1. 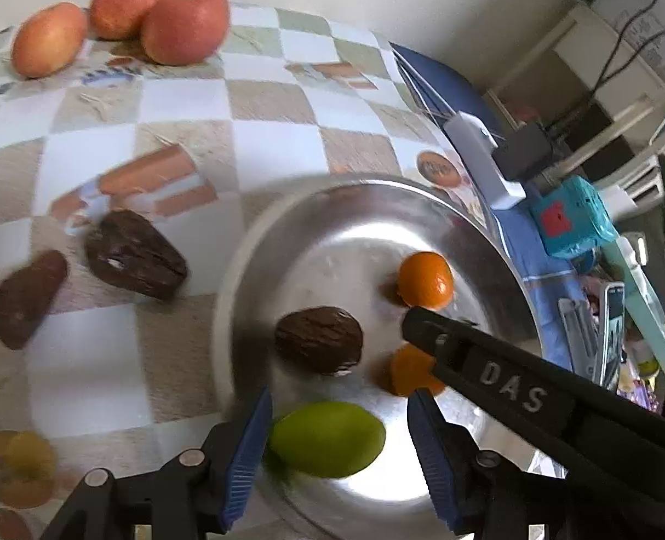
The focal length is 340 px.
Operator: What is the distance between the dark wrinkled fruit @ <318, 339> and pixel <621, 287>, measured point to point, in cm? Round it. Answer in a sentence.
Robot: Between the dark wrinkled fruit @ <318, 339> and pixel <621, 287>, the distance is 35 centimetres.
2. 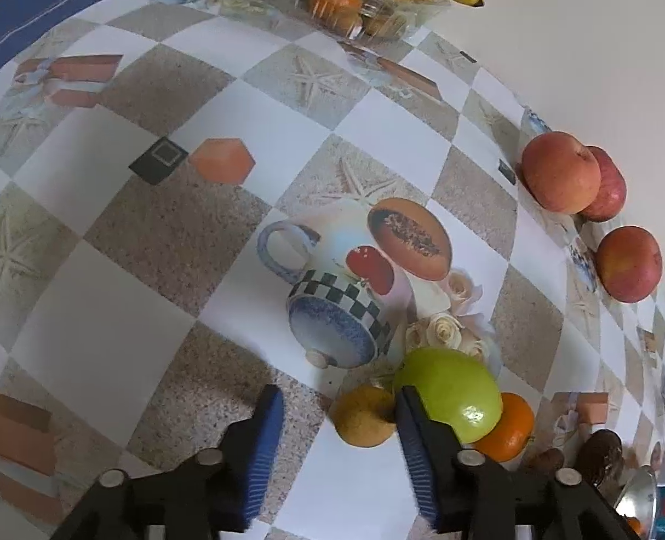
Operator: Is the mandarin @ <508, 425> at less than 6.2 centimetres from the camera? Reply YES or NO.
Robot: NO
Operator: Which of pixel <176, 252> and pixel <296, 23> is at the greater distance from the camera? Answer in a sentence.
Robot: In this photo, of pixel <176, 252> and pixel <296, 23>, the more distant one is pixel <296, 23>.
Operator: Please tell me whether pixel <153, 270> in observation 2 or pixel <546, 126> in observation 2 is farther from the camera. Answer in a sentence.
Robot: From the camera's viewpoint, the farther of pixel <153, 270> in observation 2 and pixel <546, 126> in observation 2 is pixel <546, 126> in observation 2.
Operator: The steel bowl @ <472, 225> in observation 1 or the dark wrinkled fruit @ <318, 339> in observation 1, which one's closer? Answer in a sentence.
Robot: Of the dark wrinkled fruit @ <318, 339> in observation 1 and the steel bowl @ <472, 225> in observation 1, the shallower in depth is the dark wrinkled fruit.
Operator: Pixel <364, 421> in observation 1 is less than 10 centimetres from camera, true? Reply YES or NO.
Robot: NO
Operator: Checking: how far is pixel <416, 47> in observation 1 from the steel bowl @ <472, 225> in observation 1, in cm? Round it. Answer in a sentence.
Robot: Taking depth into account, pixel <416, 47> in observation 1 and the steel bowl @ <472, 225> in observation 1 are 38 centimetres apart.
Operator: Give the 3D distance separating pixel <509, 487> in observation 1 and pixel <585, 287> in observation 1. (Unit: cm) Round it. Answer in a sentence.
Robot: Taking depth into account, pixel <509, 487> in observation 1 and pixel <585, 287> in observation 1 are 43 centimetres apart.
